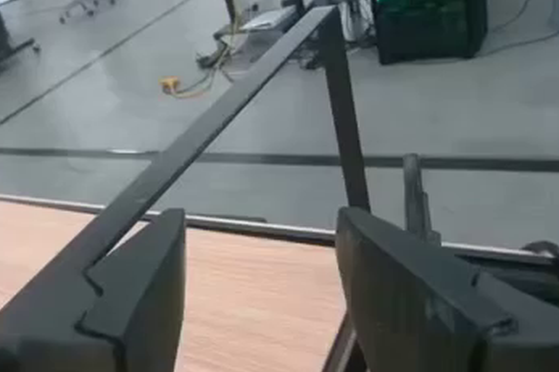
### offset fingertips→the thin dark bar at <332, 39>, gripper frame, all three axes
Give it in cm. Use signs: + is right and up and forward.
4.1, 1.6, 13.0

